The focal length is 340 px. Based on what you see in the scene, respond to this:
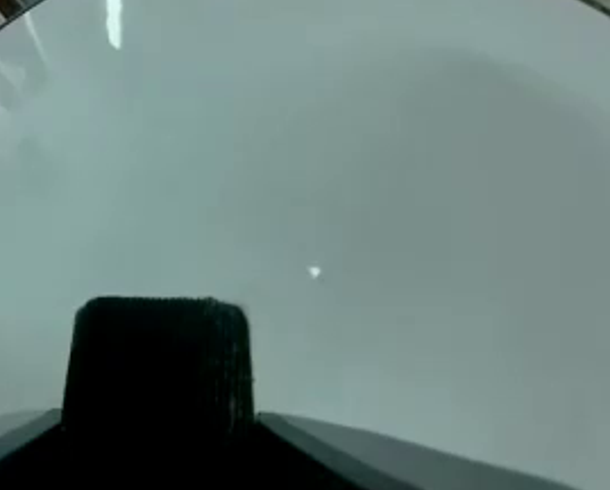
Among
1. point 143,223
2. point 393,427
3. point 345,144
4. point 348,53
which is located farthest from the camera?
point 348,53

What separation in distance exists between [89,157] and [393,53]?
22.3 cm

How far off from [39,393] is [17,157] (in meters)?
0.177

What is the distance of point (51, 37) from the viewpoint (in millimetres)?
271

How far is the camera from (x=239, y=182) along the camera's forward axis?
0.177 meters

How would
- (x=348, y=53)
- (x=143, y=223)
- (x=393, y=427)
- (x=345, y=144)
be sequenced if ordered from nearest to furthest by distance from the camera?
1. (x=393, y=427)
2. (x=143, y=223)
3. (x=345, y=144)
4. (x=348, y=53)

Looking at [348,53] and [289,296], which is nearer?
[289,296]

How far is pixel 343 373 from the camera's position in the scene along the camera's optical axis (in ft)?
0.455

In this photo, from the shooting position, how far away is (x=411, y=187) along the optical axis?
184 mm

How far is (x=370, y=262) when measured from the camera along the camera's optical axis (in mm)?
162

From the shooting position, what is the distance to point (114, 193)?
0.555 ft

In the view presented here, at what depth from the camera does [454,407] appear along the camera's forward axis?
136 millimetres

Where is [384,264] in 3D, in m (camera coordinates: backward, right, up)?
(-0.162, 0.036, -0.008)

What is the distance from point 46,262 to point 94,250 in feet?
0.098

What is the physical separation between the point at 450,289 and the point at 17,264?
220 mm

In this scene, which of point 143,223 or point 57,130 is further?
point 57,130

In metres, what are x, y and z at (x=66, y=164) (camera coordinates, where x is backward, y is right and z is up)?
(-0.178, -0.148, 0.054)

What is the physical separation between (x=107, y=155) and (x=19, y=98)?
0.496 feet

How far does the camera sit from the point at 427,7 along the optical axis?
27.9 cm

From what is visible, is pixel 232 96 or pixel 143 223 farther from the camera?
pixel 232 96

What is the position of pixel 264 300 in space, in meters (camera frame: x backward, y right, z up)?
(-0.149, -0.017, -0.024)

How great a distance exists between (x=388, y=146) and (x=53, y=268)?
7.66 inches

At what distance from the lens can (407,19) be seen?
266mm
